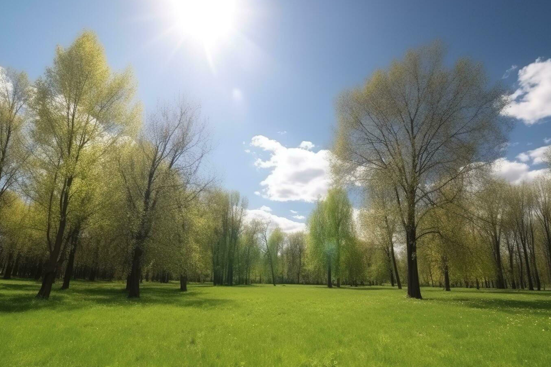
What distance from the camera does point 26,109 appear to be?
2627cm

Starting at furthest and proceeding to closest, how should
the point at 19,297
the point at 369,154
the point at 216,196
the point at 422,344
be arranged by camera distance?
the point at 216,196, the point at 369,154, the point at 19,297, the point at 422,344

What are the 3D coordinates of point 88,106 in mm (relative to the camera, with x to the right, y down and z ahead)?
(-13242, -5453, 20016)

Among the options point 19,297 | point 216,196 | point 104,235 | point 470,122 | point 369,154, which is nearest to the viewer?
point 19,297

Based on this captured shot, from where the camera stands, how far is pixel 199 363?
6494 millimetres

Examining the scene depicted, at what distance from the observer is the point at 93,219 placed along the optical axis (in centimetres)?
2165

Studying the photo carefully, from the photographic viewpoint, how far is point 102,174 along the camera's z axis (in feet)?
72.4

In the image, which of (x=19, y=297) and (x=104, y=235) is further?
(x=104, y=235)

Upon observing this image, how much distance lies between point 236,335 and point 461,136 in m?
22.4

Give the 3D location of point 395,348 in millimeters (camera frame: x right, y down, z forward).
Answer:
(3248, 4502, 7630)

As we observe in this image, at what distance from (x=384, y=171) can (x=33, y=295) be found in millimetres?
27551

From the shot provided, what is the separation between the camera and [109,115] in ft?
68.8

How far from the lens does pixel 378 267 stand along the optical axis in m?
73.1

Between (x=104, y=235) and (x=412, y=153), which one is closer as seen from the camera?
(x=412, y=153)

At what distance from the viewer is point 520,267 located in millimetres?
56411

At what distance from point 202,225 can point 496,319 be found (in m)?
24.1

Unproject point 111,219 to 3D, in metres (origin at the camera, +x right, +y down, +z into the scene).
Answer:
(-13.33, 2.96, 22.76)

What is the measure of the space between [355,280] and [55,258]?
70653mm

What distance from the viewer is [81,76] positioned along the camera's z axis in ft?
65.0

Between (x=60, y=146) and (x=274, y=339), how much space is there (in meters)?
19.4

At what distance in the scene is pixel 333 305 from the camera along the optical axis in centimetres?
1806

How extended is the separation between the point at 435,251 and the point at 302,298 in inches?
477
